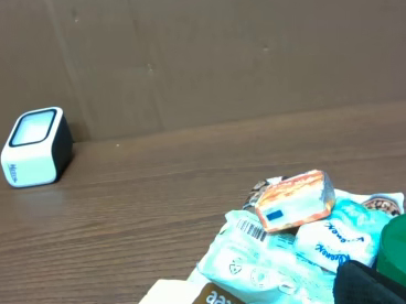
Distance between the scanner near [36, 148] and the point at [126, 90] please
(Unit: centimeters) -> 18
closer one? the scanner near [36, 148] / the point at [126, 90] -> scanner near [36, 148]
How far into the scene is the point at [256, 292], counting from the camera, in centimeters? -> 24
